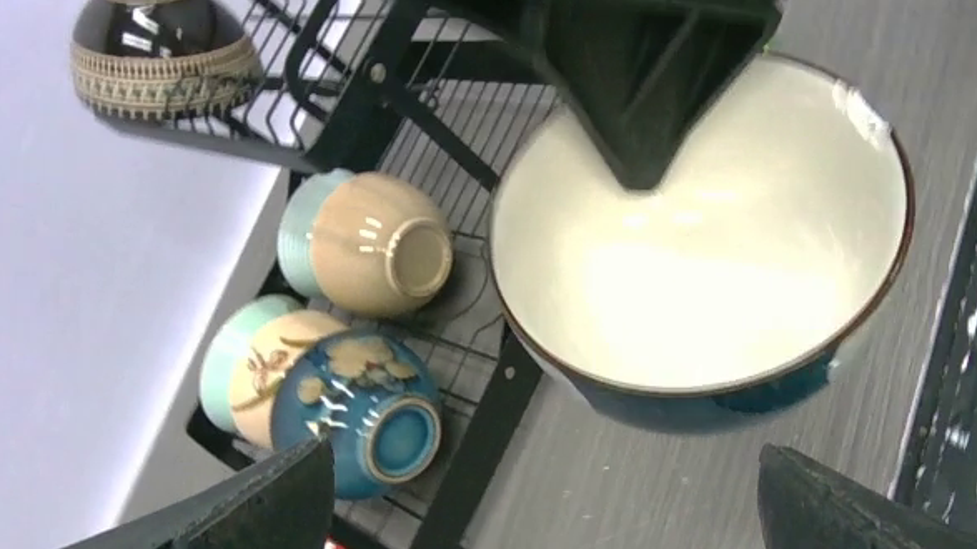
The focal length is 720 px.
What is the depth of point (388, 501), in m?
0.565
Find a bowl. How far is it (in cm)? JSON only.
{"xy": [694, 290], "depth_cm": 23.1}
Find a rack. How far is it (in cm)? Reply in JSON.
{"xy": [401, 95], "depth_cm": 37.5}
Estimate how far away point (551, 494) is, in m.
0.496
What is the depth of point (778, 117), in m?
0.213
